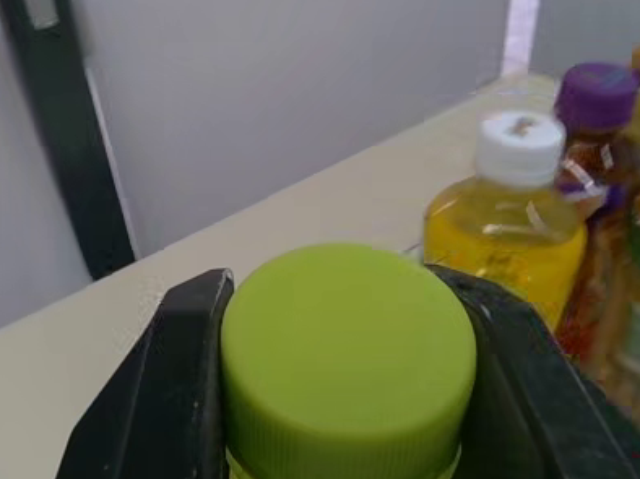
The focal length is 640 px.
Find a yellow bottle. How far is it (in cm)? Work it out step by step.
Position in the image: (504, 228)
Opposite edges: (467, 178), (585, 241)
Span in pixels = sqrt((585 - 467)^2 + (241 - 178)^2) = 134 px
Real span: about 5.1 cm
Depth = focal length * real span / span in pixels = 640 * 5.1 / 134 = 24.4 cm
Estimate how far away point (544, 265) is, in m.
0.243
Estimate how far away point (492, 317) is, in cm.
7.7
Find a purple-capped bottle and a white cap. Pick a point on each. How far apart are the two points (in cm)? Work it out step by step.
Purple-capped bottle: pixel (601, 176), depth: about 27.2 cm
White cap: pixel (518, 142), depth: about 23.1 cm
Difference across the image: about 5.3 cm
Depth difference = 27.2 - 23.1 = 4.1 cm
Straight-line distance = sqrt(difference across the image^2 + depth difference^2) = sqrt(5.3^2 + 4.1^2) = 6.7 cm
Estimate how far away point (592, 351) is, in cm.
30.5
